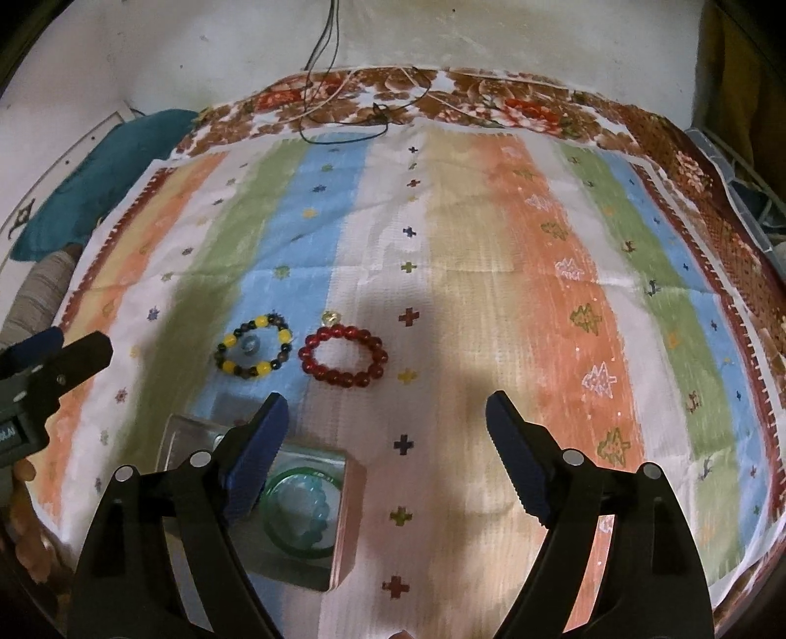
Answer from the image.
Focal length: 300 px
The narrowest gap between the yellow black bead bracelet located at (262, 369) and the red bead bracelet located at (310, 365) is 1 cm.
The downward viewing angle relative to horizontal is 57 deg.
